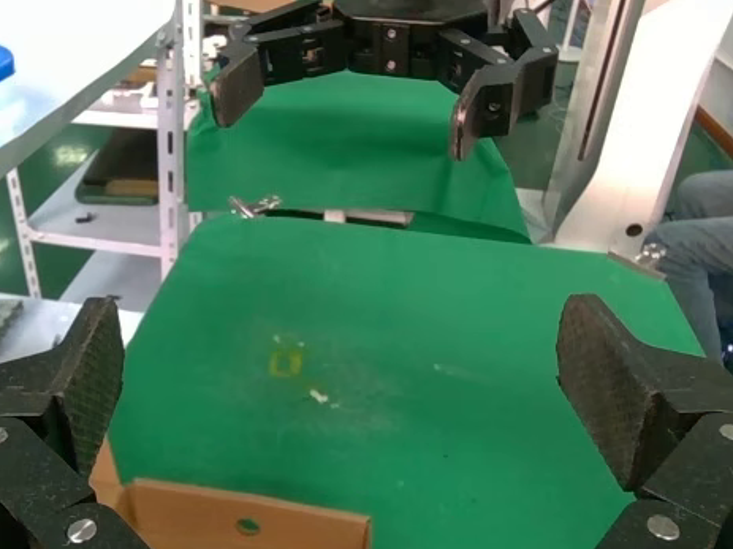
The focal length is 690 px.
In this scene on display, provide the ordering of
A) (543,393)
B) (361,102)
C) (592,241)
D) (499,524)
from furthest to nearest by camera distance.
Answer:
1. (592,241)
2. (361,102)
3. (543,393)
4. (499,524)

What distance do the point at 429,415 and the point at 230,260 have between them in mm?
319

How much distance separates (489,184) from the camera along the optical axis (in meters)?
1.372

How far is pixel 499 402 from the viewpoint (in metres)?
0.673

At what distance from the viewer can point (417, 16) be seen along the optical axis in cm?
34.6

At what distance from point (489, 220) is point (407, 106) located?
27.0 cm

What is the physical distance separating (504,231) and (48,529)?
4.294 ft

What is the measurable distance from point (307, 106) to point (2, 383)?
1239 mm

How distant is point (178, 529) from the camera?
1.640ft

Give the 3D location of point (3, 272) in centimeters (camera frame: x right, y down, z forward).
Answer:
(-107.9, -0.5, 194.1)

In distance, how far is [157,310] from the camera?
72.7 cm

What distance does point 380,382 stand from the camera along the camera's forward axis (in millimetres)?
678

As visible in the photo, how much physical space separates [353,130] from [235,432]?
0.842m

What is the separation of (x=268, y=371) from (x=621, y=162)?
4.988ft

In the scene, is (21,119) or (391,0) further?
(21,119)

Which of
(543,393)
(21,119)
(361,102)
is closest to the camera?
(21,119)

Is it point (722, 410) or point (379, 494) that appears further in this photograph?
point (379, 494)

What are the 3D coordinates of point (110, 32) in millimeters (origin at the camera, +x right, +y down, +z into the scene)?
(-229, -217, 592)

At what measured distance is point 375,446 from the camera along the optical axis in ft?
1.995

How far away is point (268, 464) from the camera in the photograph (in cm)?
57.7

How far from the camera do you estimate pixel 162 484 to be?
1.593 ft

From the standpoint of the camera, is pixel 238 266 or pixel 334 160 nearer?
pixel 238 266

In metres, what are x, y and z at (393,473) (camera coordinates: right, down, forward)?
(0.021, 0.168, 0.586)
